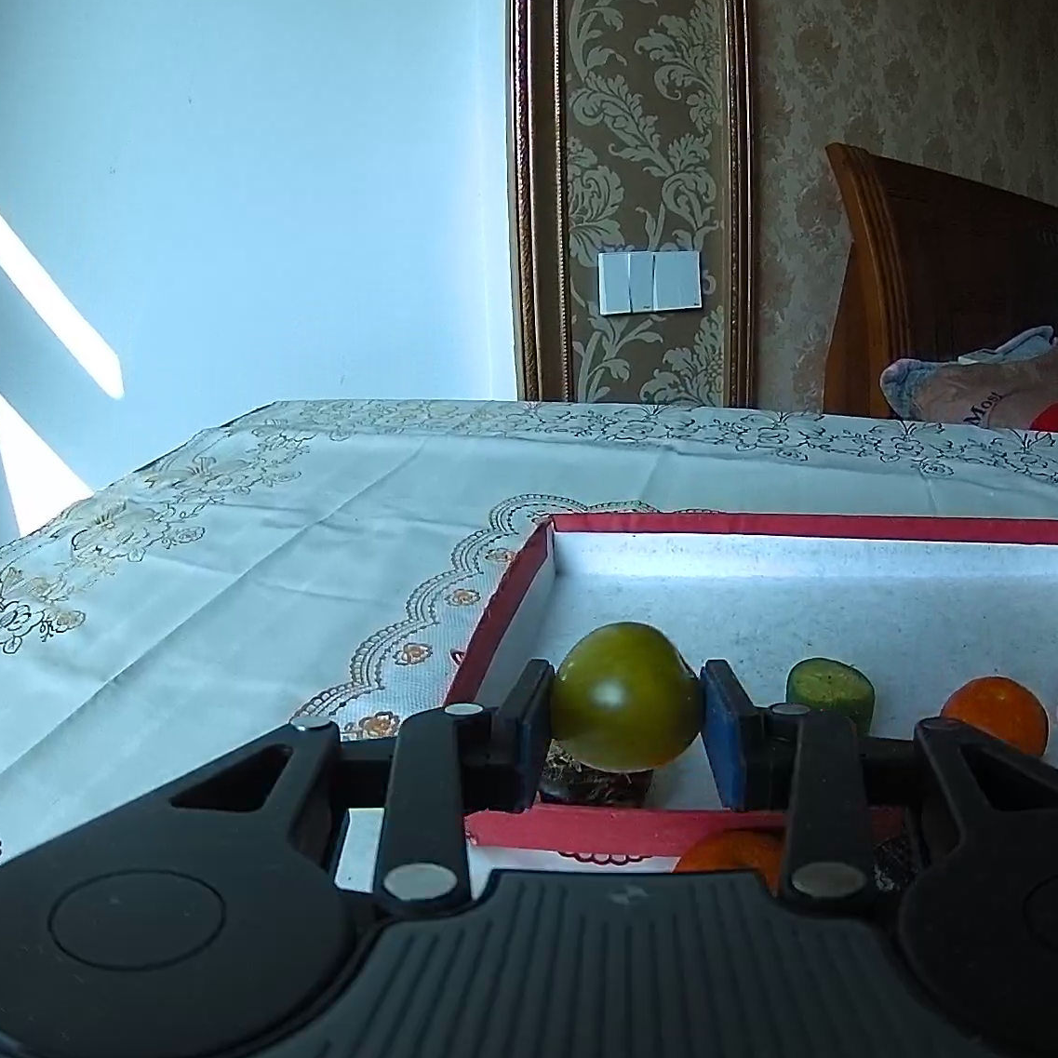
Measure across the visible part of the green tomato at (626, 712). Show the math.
Physical size ≈ 3.1 cm
Opposite edges: (626, 622), (626, 771)
Apparent size = 771 - 622 = 149 px
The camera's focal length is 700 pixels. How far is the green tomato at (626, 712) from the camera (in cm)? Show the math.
Depth = focal length * physical size / apparent size = 700 * 3.1 / 149 = 14.6 cm
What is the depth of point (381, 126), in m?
0.770
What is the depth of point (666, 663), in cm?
13.9
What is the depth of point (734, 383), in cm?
114.2
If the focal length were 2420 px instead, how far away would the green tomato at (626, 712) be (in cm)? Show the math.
Depth = focal length * physical size / apparent size = 2420 * 3.1 / 149 = 50.3 cm
